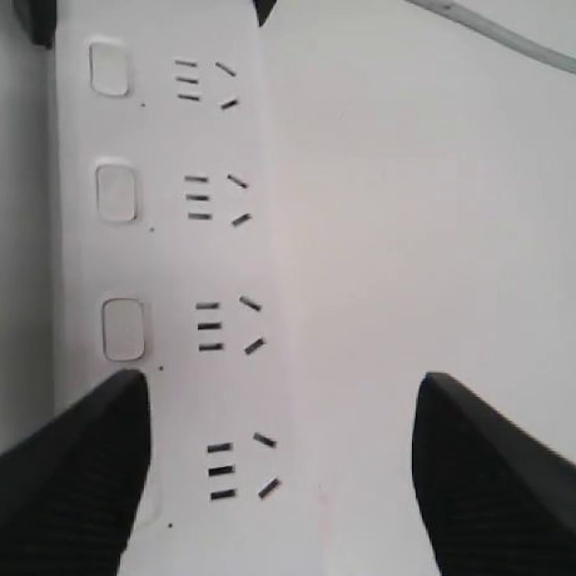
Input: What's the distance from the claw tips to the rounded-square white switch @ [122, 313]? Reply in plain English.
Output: The distance from the fingertips to the rounded-square white switch @ [122, 313] is 0.072 meters.
